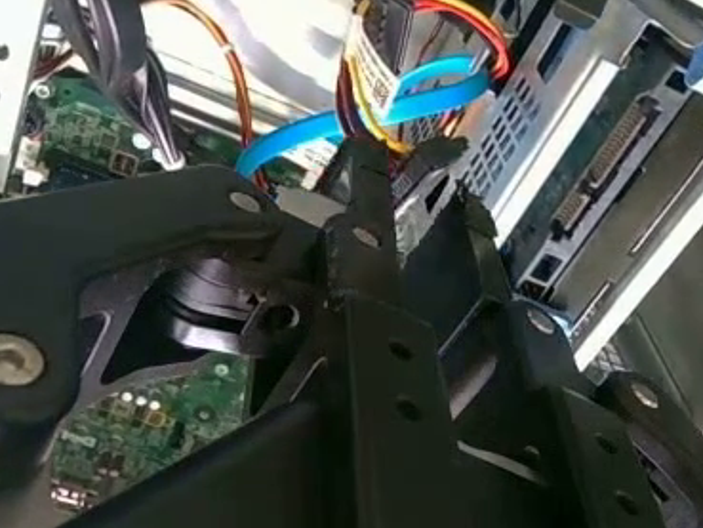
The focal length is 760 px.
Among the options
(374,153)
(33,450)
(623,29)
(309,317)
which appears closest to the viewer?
(33,450)

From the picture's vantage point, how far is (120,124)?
0.32 metres

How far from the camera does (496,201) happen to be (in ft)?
0.65

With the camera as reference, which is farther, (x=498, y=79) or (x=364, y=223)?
(x=498, y=79)

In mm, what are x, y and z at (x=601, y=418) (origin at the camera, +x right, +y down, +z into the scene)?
(32, 20, 98)

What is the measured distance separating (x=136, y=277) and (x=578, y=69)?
0.425ft

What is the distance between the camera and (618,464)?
90mm

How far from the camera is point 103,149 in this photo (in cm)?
32.1

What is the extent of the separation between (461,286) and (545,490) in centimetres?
4.9

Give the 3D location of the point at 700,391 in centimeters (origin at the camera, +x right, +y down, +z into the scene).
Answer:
(11.6, 4.2, 25.0)

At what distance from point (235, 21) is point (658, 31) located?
18.6 centimetres

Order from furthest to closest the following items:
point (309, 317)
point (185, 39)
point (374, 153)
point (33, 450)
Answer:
point (185, 39) → point (374, 153) → point (309, 317) → point (33, 450)

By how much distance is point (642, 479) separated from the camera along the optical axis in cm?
9.0

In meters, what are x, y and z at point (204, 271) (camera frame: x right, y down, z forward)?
(-0.020, 0.001, 0.105)

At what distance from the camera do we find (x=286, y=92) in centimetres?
32.6

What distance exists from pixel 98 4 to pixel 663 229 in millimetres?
149

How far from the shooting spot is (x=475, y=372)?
0.12 metres

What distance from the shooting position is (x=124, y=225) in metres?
0.09

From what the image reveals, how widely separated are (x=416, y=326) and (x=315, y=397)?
17mm

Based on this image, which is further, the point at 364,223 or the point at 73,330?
the point at 364,223

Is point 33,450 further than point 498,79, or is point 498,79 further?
point 498,79

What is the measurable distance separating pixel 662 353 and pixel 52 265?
243mm

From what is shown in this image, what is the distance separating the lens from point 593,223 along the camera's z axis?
18.7cm
